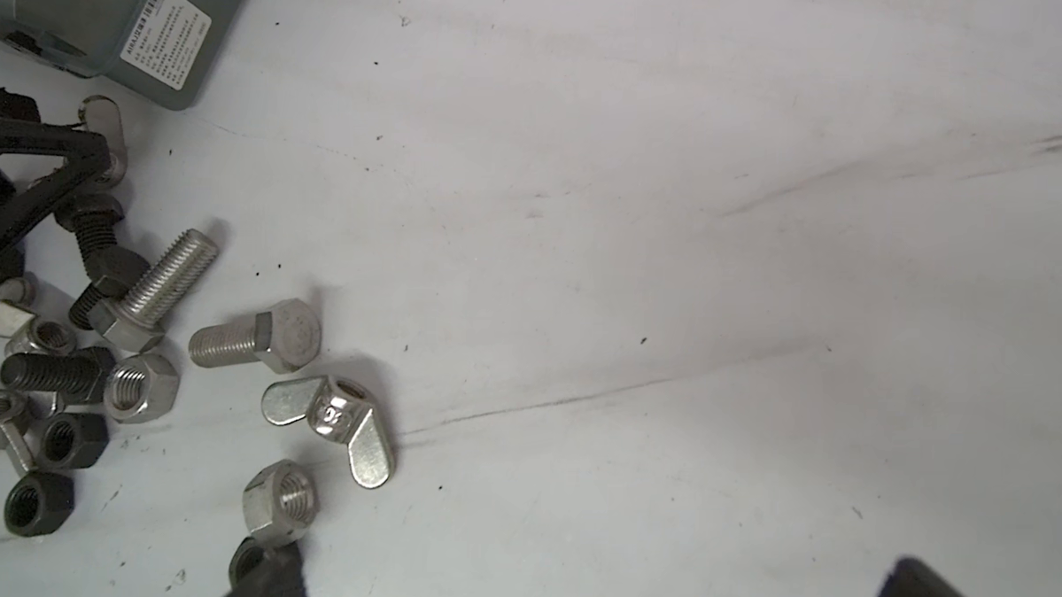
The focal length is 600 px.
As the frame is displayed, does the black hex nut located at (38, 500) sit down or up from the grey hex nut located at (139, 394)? down
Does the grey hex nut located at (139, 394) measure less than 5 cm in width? Yes
